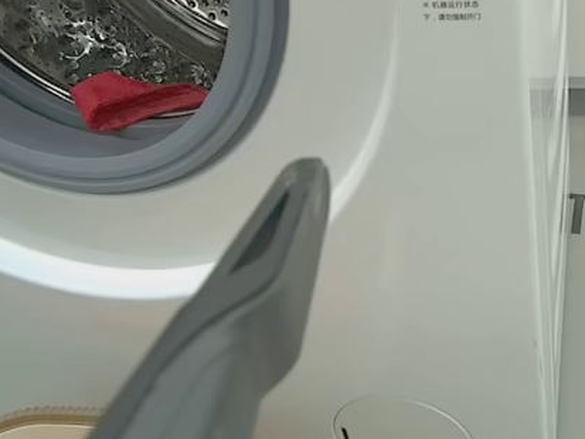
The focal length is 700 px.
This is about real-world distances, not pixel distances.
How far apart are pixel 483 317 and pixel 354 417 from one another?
5.71 inches

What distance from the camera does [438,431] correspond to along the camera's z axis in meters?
0.499

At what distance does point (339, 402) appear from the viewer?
0.515m

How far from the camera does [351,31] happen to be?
1.136 feet

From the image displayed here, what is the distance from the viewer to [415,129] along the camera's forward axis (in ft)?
1.150

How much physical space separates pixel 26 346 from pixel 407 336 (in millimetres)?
303

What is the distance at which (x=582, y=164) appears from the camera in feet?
2.848

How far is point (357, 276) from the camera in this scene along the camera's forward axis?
42.9 cm

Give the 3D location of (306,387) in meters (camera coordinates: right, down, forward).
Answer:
(0.012, 0.115, 0.515)

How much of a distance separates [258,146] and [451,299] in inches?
5.70

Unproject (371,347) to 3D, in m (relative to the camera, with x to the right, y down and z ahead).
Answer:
(0.052, 0.082, 0.467)

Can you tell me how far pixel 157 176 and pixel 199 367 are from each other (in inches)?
15.19

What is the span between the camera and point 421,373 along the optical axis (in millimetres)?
468

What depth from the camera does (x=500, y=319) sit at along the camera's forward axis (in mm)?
416

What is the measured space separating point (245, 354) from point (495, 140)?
0.284 m

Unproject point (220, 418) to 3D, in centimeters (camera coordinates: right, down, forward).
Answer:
(-0.7, 1.9, 7.4)

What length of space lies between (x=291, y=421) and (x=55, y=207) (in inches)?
8.80

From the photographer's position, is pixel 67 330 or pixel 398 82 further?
pixel 67 330

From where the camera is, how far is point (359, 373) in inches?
19.18
